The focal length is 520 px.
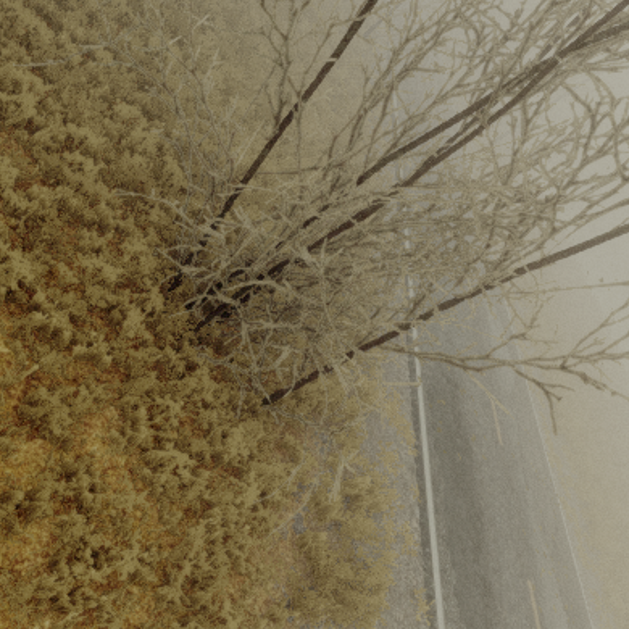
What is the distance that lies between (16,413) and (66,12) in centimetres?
739

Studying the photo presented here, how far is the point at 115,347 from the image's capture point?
21.8 feet

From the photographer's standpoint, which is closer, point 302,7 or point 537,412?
point 302,7

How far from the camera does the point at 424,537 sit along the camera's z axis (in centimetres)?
1007

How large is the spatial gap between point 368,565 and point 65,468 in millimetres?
4696

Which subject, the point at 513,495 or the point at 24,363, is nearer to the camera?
the point at 24,363

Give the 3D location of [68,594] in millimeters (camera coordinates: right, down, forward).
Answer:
(-2536, 2872, 5078)

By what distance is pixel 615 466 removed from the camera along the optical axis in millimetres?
23701

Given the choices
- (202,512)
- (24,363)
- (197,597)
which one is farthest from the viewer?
(202,512)

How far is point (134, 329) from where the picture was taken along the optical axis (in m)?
6.63

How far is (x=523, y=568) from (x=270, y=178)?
1063 centimetres

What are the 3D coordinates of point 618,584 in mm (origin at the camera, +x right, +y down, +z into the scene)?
(9571, 8614, 17323)

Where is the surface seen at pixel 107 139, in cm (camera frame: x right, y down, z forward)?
(-347, -290, 831)

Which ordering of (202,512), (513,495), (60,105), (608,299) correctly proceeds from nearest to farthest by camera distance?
(202,512), (60,105), (513,495), (608,299)

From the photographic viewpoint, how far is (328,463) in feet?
29.3

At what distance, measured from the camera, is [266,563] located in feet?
23.5

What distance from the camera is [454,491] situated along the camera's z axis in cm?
1151

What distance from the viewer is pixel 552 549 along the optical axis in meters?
14.1

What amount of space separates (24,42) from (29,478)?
22.3ft

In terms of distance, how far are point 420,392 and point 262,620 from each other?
7.13 metres

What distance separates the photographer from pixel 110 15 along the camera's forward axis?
980cm

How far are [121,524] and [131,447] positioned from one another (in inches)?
38.0

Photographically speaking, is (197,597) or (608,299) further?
(608,299)
